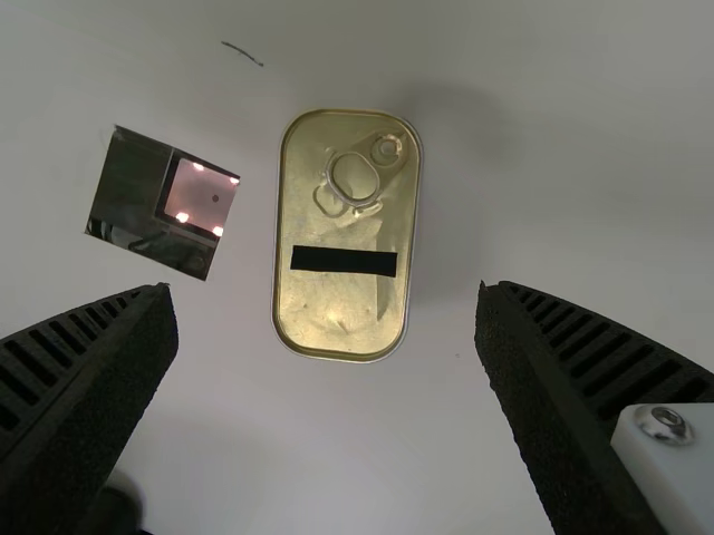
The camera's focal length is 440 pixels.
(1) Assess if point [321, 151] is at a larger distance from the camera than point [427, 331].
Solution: no
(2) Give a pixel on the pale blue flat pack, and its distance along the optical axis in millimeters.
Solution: can't see any pale blue flat pack
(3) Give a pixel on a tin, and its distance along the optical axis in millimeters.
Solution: [345, 300], 179mm
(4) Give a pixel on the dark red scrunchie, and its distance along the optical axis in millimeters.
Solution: not visible
